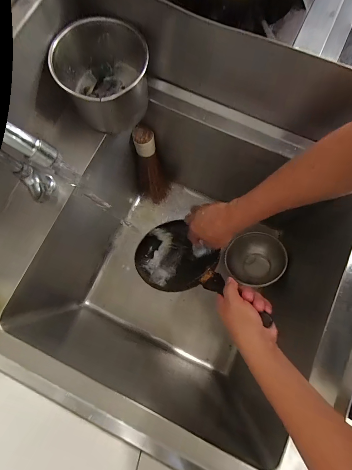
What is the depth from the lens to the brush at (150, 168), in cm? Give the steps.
Opposite edges: (136, 125), (159, 203)
Real span across the view ~ 23.7 cm
Span in pixels = sqrt((159 - 136)**2 + (203 - 125)**2) = 81 px
Focal length ~ 230 px
Distance = focal length * real span / span in pixels = 230 * 23.7 / 81 = 67.3 cm
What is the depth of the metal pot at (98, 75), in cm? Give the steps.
Opposite edges: (101, 16), (101, 132)
Real span across the view ~ 20.7 cm
Span in pixels = 132 - 16 = 116 px
Distance = focal length * real span / span in pixels = 230 * 20.7 / 116 = 41.0 cm
